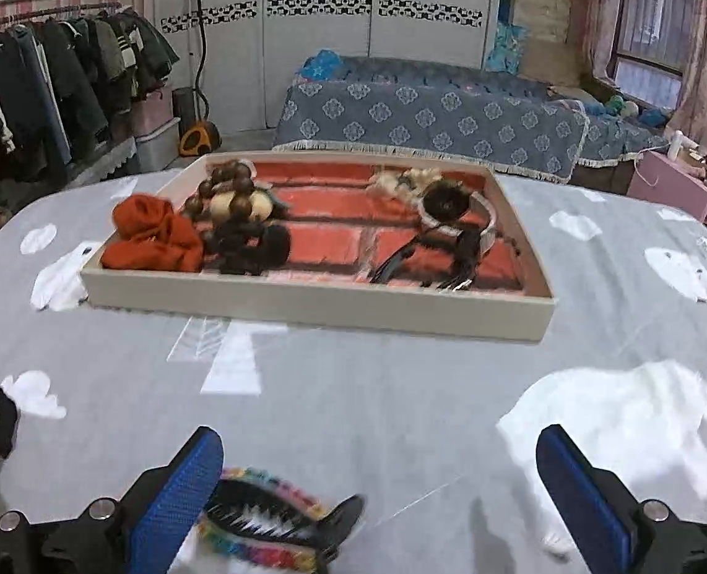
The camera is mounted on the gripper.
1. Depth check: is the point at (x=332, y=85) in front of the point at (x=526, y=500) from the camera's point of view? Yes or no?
No.
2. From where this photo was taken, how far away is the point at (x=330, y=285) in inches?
Around 8.4 in.
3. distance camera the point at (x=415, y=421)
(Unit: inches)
Around 7.1 in.
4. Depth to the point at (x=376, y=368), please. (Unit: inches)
Around 8.2 in.
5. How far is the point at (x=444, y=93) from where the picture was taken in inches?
Around 52.6 in.
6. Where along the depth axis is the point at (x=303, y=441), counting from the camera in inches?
Around 6.8 in.
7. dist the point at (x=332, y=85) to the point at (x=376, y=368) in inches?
Around 54.6 in.
